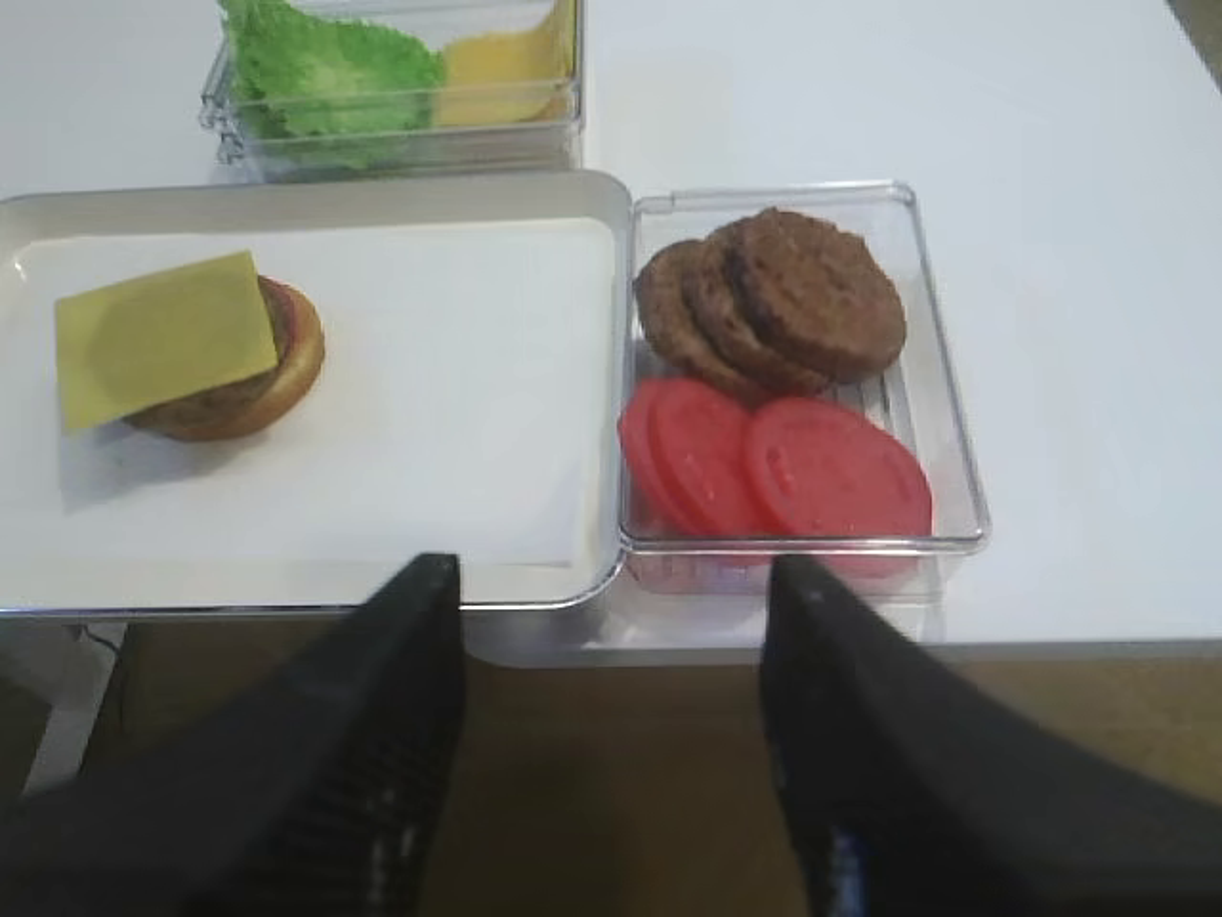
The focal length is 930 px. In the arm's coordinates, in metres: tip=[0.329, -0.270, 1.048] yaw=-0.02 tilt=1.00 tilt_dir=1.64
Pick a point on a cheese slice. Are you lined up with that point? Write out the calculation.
Cheese slice: pixel (142, 342)
Spot straight below the gripper: (705, 912)
Offset right in the picture ~ -0.238 m
Offset up in the picture ~ 0.225 m
Picture right, in the arm's axes = (cos(yaw), sin(yaw)) = (cos(-0.02), sin(-0.02)) = (1.000, -0.020)
Picture up, in the arm's axes = (-sin(yaw), cos(yaw)) = (0.020, 1.000)
Move = offset right * picture right + offset up * picture up = -0.238 * (1.000, -0.020) + 0.225 * (0.020, 1.000) = (-0.233, 0.230) m
Target = tip + move = (0.329, -0.270) + (-0.233, 0.230) = (0.096, -0.040) m
Distance to move = sqrt((-0.233)**2 + 0.230**2) = 0.327 m
Lined up (within 0.02 m)? 0.327 >= 0.02, so no
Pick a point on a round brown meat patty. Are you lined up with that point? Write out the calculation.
Round brown meat patty: pixel (821, 300)
Spot straight below the gripper: (705, 912)
Offset right in the picture ~ 0.065 m
Offset up in the picture ~ 0.232 m
Picture right, in the arm's axes = (cos(yaw), sin(yaw)) = (cos(-0.02), sin(-0.02)) = (1.000, -0.020)
Picture up, in the arm's axes = (-sin(yaw), cos(yaw)) = (0.020, 1.000)
Move = offset right * picture right + offset up * picture up = 0.065 * (1.000, -0.020) + 0.232 * (0.020, 1.000) = (0.070, 0.231) m
Target = tip + move = (0.329, -0.270) + (0.070, 0.231) = (0.399, -0.039) m
Distance to move = sqrt(0.070**2 + 0.231**2) = 0.241 m
Lined up (within 0.02 m)? 0.241 >= 0.02, so no
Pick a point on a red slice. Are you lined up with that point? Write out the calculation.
Red slice: pixel (697, 425)
Spot straight below the gripper: (705, 912)
Offset right in the picture ~ 0.009 m
Offset up in the picture ~ 0.166 m
Picture right, in the arm's axes = (cos(yaw), sin(yaw)) = (cos(-0.02), sin(-0.02)) = (1.000, -0.020)
Picture up, in the arm's axes = (-sin(yaw), cos(yaw)) = (0.020, 1.000)
Move = offset right * picture right + offset up * picture up = 0.009 * (1.000, -0.020) + 0.166 * (0.020, 1.000) = (0.012, 0.166) m
Target = tip + move = (0.329, -0.270) + (0.012, 0.166) = (0.341, -0.104) m
Distance to move = sqrt(0.012**2 + 0.166**2) = 0.166 m
Lined up (within 0.02 m)? 0.166 >= 0.02, so no
